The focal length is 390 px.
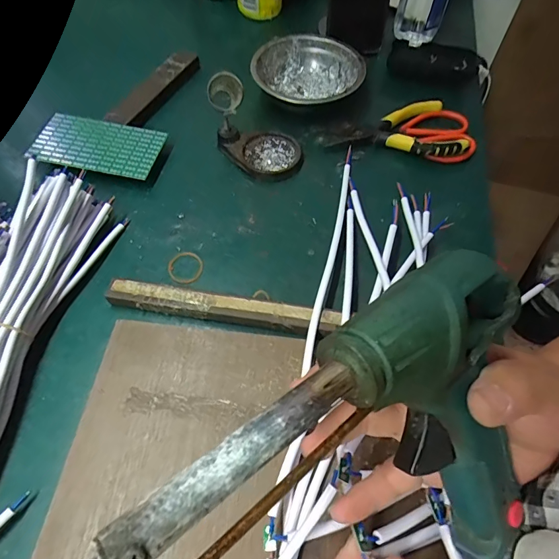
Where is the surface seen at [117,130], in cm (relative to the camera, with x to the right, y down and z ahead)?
(-17.1, -15.8, 41.7)

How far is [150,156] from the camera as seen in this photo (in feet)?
1.322

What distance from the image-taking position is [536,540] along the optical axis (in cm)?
18.5

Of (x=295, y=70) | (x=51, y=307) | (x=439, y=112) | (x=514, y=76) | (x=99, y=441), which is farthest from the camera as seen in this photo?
(x=514, y=76)

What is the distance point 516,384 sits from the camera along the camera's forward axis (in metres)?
0.158

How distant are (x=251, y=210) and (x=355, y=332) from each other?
27.1cm

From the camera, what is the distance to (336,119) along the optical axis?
44.6 centimetres

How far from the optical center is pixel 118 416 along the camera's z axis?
0.917 ft

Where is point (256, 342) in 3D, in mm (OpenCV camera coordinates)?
(-19, 50, 312)

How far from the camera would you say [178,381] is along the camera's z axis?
0.295 m

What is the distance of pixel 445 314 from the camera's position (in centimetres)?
14.4

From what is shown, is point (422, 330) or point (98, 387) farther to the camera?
point (98, 387)

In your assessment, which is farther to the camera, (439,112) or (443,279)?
(439,112)

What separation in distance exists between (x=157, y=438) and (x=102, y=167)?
0.880ft

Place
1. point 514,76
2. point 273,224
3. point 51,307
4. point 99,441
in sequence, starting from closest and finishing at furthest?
1. point 99,441
2. point 51,307
3. point 273,224
4. point 514,76

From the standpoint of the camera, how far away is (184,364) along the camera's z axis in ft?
0.989

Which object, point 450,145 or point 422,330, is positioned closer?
point 422,330

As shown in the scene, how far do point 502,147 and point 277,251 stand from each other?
24.23 inches

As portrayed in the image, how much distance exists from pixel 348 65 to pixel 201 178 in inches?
8.61

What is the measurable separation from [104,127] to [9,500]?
345 millimetres

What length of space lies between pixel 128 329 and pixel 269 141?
0.818 feet

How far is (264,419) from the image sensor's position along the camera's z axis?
4.57 inches

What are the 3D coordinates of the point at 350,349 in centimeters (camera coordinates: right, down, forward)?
(2.4, 2.3, 13.0)
